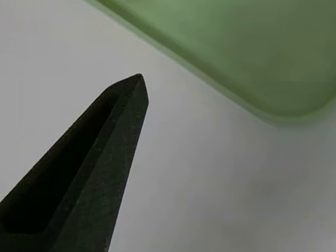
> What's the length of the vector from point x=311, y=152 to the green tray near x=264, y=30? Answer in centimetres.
7.1 centimetres or so.
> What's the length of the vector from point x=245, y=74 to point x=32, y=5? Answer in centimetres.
13.5 centimetres or so.
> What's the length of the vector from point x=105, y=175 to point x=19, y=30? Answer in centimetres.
22.9 centimetres or so.
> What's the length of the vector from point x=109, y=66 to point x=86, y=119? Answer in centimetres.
18.5 centimetres or so.
